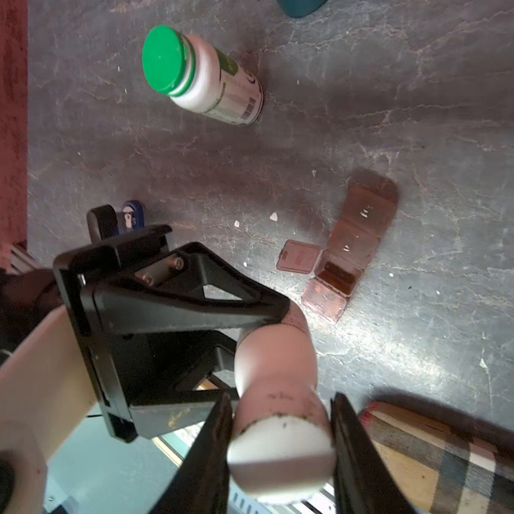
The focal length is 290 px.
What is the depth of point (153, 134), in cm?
36.8
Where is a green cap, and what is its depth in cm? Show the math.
Position in the image: (165, 56)
Opposite edges: (147, 36), (182, 78)
Size in the image = sqrt((182 - 147)^2 + (78 - 36)^2) = 55 px
Real size: about 4.0 cm
Distance = focal length * real size / size in the image = 290 * 4.0 / 55 = 21.1 cm
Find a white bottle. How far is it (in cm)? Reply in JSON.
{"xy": [191, 72], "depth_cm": 21.1}
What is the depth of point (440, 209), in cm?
23.2
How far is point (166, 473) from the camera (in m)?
0.45
